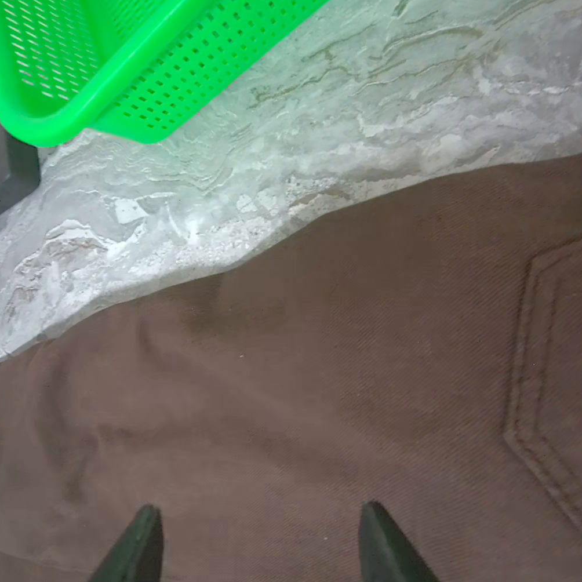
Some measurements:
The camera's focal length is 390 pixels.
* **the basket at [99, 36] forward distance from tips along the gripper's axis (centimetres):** 33.3
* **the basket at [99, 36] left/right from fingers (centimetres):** left by 12.8
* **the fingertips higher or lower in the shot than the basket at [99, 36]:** lower
